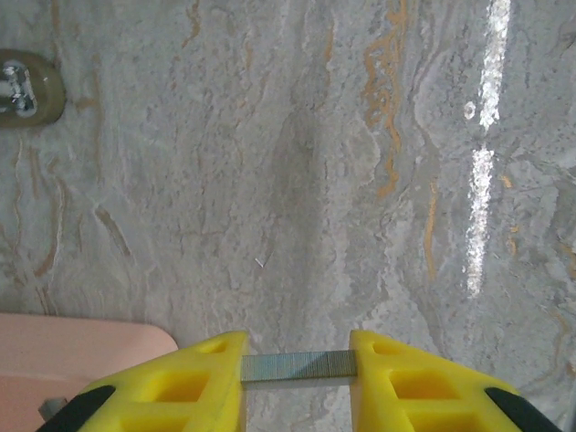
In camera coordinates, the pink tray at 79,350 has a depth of 143 mm.
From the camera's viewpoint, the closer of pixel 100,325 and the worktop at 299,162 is the worktop at 299,162.
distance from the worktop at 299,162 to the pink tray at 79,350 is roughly 115 mm
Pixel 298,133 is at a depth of 131 mm.
